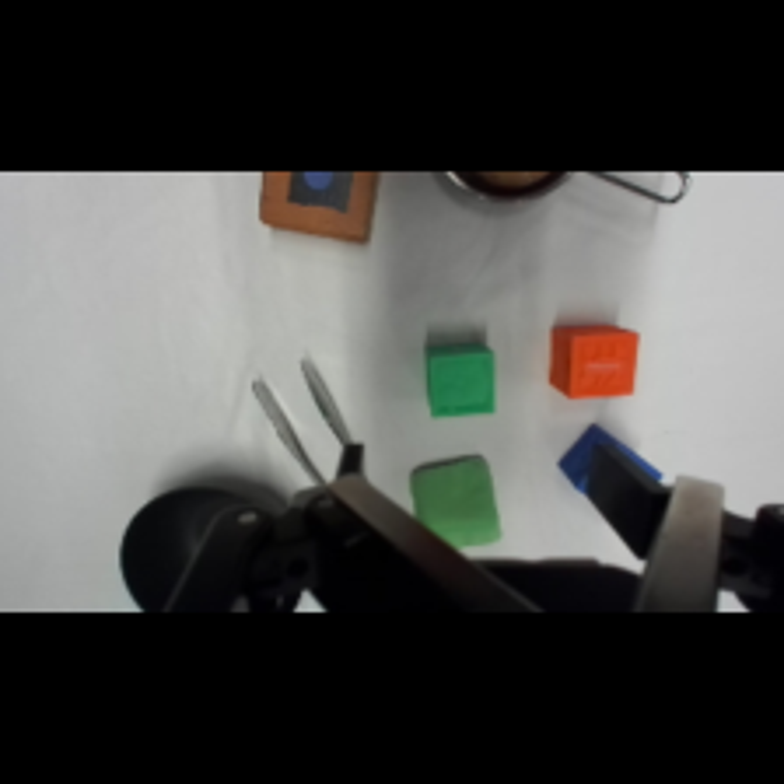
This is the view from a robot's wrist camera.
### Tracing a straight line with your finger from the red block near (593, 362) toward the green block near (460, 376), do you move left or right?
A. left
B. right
A

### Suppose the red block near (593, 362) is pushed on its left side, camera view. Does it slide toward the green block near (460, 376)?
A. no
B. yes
A

